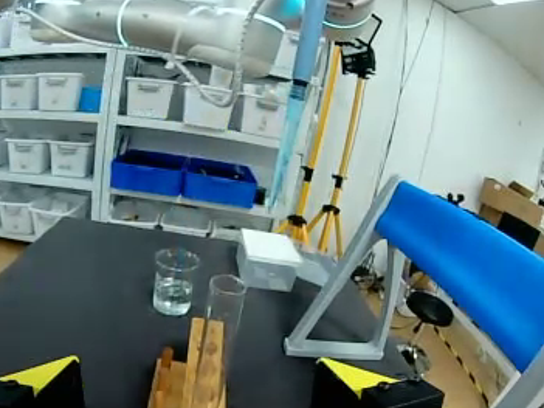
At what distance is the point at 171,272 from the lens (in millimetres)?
425

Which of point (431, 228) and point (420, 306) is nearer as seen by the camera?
point (431, 228)

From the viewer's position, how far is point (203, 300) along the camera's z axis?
509 mm

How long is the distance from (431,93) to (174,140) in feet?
7.287

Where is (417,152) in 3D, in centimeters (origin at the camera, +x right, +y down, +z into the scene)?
(129.8, -47.4, 267.1)

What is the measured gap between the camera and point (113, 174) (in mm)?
1672

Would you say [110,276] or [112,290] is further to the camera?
[110,276]

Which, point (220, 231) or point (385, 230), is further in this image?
point (220, 231)

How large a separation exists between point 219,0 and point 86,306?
7.622 feet

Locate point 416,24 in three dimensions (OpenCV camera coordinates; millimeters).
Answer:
(1327, -1569, 2344)

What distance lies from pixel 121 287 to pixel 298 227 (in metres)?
1.483

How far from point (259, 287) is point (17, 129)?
95.80 inches

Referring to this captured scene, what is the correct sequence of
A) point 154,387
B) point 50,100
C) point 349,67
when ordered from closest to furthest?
point 154,387 → point 50,100 → point 349,67

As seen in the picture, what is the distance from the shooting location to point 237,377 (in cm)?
35.9

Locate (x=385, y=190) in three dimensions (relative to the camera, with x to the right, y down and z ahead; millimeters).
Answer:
(140, -20, 388)

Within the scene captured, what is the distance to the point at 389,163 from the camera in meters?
2.646

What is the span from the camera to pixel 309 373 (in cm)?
39.8

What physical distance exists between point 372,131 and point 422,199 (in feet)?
7.741

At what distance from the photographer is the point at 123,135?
2.091 meters

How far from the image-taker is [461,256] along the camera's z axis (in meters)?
0.247

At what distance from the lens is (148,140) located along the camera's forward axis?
2251 mm

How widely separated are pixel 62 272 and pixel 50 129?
6.898 ft

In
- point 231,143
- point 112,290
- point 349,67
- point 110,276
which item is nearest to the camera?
point 112,290
